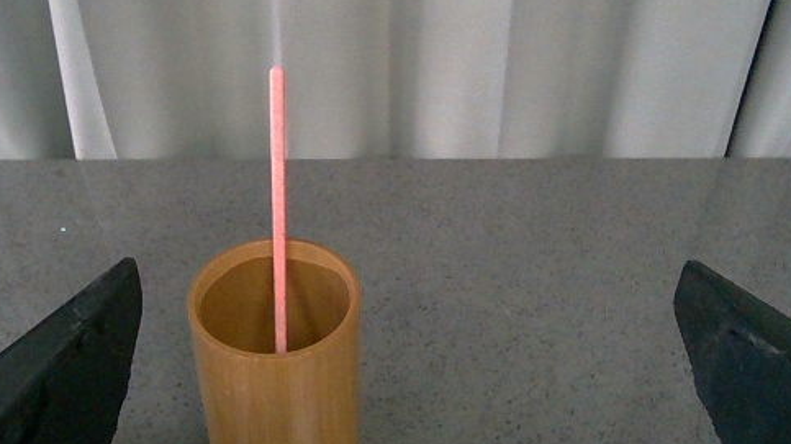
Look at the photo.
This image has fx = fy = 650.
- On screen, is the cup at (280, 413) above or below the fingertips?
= below
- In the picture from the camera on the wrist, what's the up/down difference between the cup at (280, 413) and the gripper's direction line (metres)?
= 0.188 down
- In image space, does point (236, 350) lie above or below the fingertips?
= below
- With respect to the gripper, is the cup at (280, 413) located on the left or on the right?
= left
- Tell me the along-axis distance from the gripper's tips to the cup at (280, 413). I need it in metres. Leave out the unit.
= 0.115
